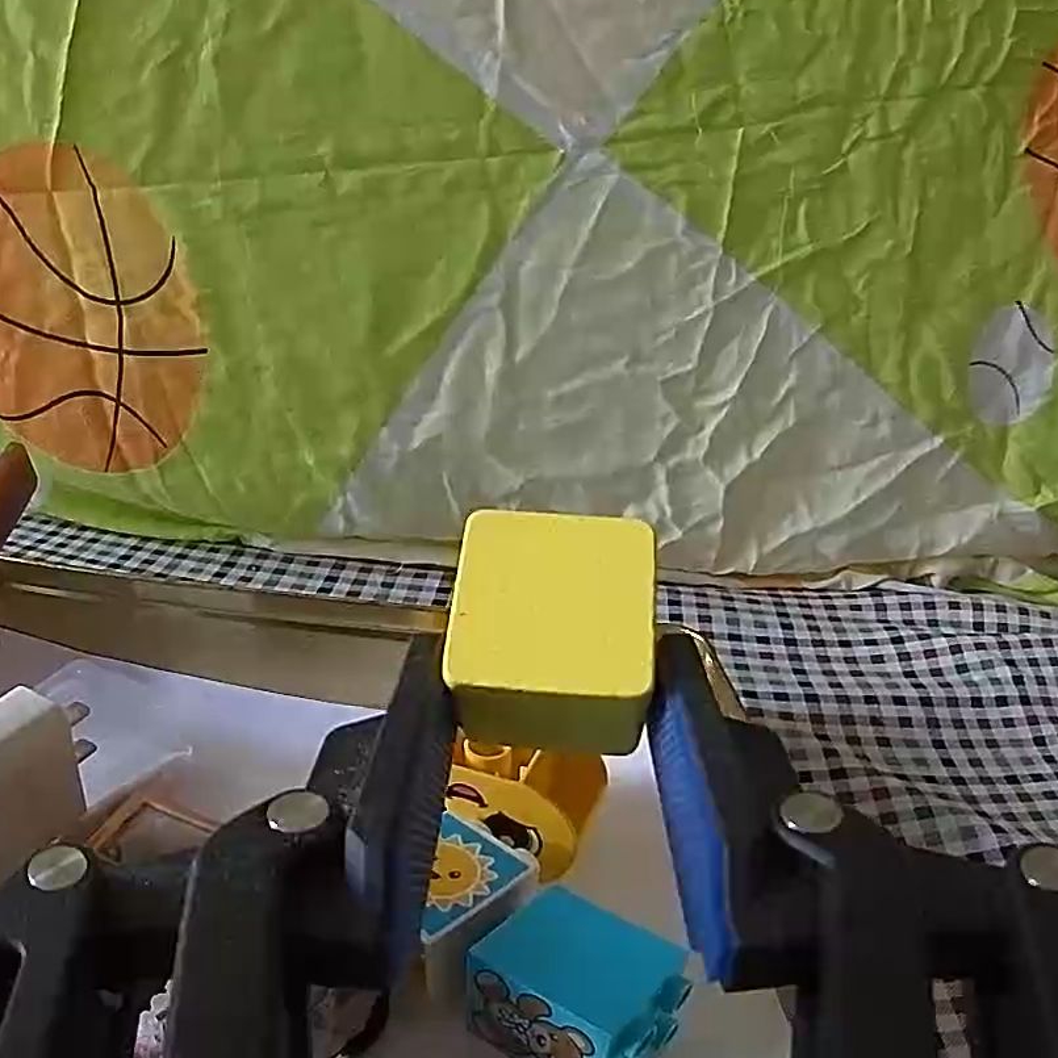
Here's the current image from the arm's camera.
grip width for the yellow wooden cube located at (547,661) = 2.8 centimeters.
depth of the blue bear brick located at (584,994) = 13.9 centimeters.
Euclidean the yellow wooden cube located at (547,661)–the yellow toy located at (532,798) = 10.5 centimeters.
